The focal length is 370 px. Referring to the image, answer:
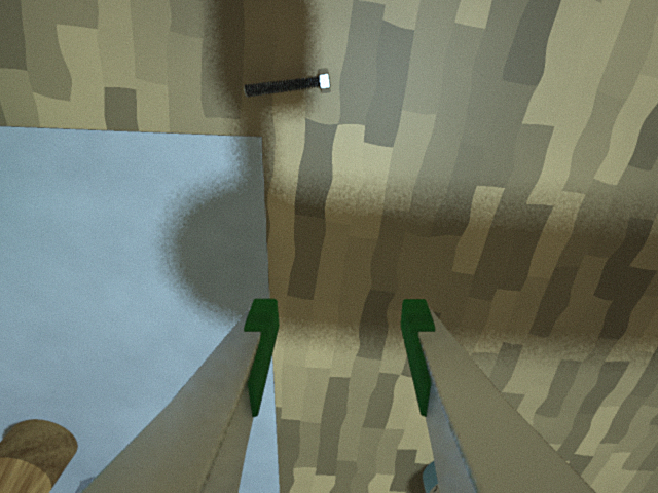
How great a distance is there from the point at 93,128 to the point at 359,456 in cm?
23.9

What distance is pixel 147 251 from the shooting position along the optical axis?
182 mm

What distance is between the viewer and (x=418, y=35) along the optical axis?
0.472 ft

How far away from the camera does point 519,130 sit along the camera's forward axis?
15.8cm

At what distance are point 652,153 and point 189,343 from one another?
0.24m

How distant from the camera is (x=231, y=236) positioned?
0.586ft

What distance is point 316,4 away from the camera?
14.0 centimetres

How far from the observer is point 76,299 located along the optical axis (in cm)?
19.4

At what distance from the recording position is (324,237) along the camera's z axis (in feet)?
0.59

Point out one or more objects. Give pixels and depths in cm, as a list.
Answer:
- cylinder [28,458]: 21.1 cm
- bolt [290,85]: 14.7 cm

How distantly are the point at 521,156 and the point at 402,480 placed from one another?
0.23 meters

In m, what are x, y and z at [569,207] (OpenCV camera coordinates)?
(0.114, -0.018, 0.173)

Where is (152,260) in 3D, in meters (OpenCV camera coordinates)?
(-0.085, 0.007, 0.184)

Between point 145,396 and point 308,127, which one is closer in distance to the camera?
point 308,127

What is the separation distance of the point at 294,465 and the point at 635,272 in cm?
23.5

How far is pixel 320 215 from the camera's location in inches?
6.92
